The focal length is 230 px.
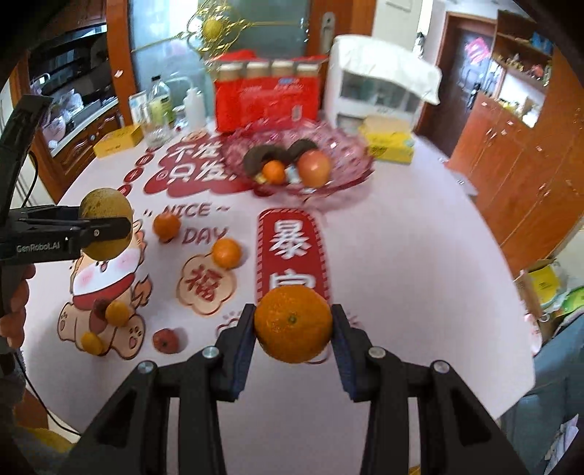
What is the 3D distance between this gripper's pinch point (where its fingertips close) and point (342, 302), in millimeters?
152

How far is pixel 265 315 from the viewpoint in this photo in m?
0.097

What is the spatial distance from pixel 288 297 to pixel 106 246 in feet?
0.518

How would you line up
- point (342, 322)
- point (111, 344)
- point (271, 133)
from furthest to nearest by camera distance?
point (271, 133)
point (111, 344)
point (342, 322)

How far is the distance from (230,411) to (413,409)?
0.680ft

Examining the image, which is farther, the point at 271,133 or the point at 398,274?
the point at 271,133

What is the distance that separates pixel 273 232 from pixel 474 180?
6.740ft

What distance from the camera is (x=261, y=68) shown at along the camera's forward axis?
40.6 cm

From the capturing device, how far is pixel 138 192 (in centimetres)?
36.9

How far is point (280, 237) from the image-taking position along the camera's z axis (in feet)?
1.046

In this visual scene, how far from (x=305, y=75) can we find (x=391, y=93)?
0.225 metres

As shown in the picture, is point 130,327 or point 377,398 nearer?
point 377,398

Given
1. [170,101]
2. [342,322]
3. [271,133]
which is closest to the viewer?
[342,322]

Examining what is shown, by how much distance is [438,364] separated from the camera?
2.47 inches

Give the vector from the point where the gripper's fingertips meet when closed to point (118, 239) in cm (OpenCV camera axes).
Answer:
(-13.8, -4.6, 0.7)

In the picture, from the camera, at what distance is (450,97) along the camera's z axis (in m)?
1.786

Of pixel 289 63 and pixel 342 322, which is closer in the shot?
pixel 342 322

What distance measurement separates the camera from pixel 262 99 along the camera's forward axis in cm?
45.7

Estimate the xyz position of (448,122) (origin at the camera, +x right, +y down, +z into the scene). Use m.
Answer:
(2.008, -1.658, 1.985)

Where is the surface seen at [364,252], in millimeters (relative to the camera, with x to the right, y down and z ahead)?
(104, 1, 313)

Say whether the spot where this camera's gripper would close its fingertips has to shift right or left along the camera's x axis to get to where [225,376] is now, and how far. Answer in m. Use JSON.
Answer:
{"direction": "left", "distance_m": 0.025}

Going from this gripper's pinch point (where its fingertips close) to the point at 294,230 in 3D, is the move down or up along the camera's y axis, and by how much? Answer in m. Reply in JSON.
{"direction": "up", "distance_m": 0.067}

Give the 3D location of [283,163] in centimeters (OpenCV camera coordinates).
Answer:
(-1.9, -17.0, 40.7)

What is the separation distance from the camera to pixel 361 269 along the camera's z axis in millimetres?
295

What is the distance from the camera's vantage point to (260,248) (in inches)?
12.05

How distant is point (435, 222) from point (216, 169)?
44.8 cm

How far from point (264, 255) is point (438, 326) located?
10.36 inches
